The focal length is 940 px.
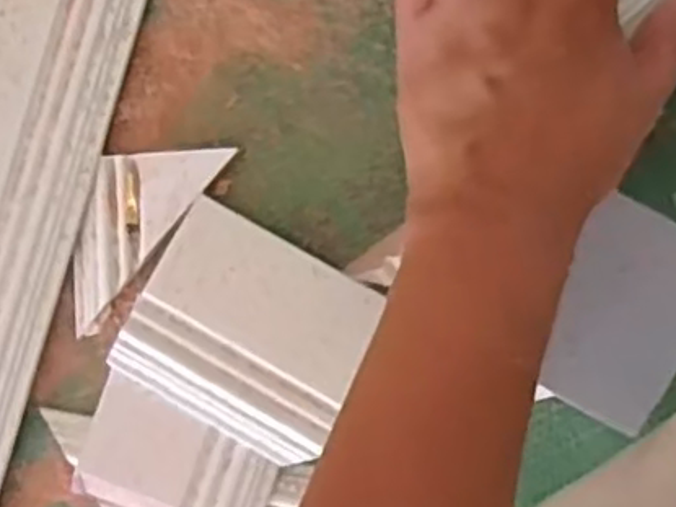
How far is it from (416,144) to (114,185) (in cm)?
18.5

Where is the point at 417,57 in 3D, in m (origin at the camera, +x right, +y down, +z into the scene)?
(0.031, -0.078, 0.373)

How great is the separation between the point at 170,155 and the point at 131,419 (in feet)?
0.450

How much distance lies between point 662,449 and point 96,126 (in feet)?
1.092

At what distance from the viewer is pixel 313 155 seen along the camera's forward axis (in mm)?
488

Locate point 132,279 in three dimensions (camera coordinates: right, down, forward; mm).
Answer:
(-109, 13, 493)

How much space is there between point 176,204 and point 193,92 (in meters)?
0.060

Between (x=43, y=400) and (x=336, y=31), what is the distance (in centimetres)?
25.0

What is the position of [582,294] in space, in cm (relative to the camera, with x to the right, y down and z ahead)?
(11.6, 1.9, 45.9)

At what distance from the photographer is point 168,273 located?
47.6 cm

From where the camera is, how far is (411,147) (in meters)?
0.380

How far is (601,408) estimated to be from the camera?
457 millimetres

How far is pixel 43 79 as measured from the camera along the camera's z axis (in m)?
0.475

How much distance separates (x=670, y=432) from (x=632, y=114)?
20.2cm

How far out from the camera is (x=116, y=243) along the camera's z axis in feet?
1.608

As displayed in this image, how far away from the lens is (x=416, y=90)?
374 millimetres

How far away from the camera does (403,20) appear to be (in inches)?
14.78

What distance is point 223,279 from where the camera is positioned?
0.474m
